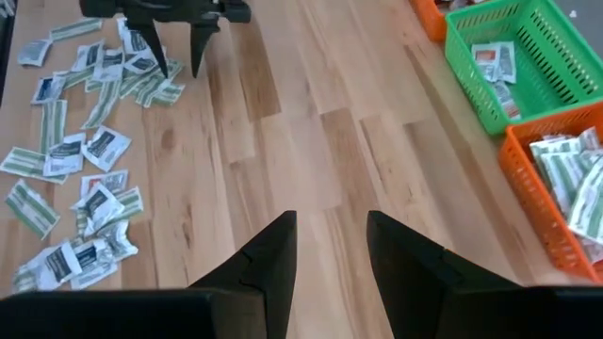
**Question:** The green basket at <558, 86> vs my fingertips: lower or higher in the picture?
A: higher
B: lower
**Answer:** A

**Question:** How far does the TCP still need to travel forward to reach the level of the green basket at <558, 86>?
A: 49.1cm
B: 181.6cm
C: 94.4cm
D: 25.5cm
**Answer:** D

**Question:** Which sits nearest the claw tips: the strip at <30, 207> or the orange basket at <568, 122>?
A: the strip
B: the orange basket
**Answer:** B

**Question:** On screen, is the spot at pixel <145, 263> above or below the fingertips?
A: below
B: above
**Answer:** A

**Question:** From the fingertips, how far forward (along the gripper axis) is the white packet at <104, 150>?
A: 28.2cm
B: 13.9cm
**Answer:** A

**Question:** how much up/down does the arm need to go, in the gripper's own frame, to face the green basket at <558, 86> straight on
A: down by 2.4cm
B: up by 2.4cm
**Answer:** B

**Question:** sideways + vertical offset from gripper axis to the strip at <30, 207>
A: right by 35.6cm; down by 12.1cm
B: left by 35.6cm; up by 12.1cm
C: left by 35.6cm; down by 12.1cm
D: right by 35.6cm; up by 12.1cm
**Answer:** C

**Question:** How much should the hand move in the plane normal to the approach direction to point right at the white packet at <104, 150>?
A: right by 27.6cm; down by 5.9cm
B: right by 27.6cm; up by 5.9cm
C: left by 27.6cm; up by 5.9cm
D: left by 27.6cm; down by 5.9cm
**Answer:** D

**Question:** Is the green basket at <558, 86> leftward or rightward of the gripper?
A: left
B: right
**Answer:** B

